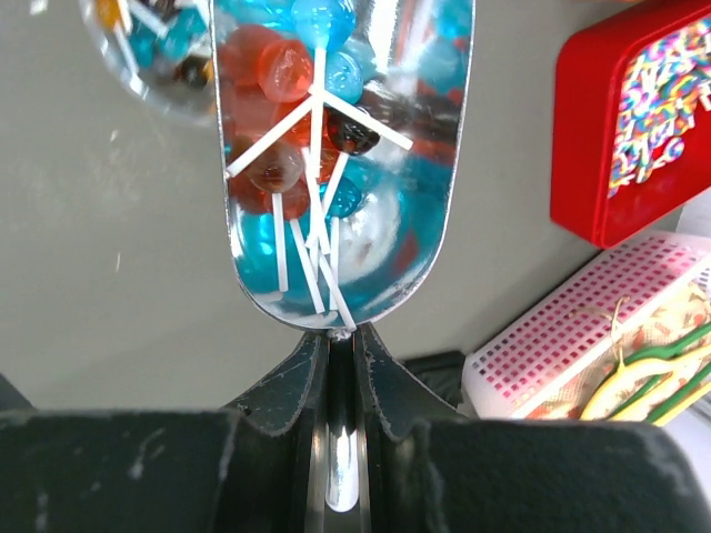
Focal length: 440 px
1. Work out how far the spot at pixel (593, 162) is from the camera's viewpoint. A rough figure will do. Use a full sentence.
The spot at pixel (593, 162) sits 35 centimeters from the camera.
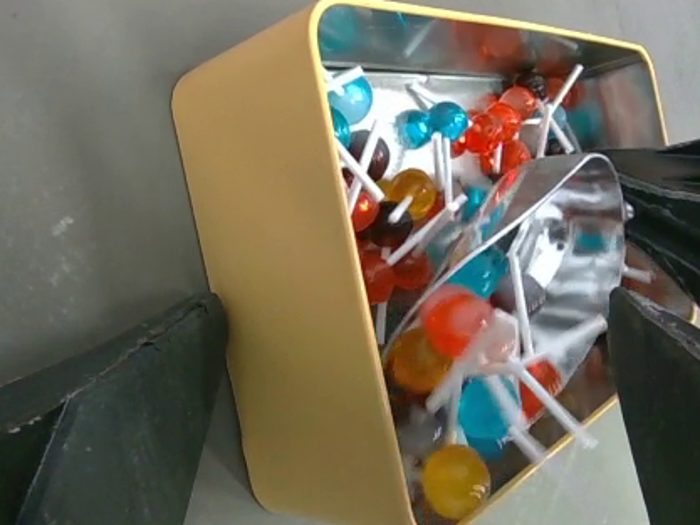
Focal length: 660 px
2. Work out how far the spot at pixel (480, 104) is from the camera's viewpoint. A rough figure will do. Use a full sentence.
The spot at pixel (480, 104) sits 25 centimeters from the camera.
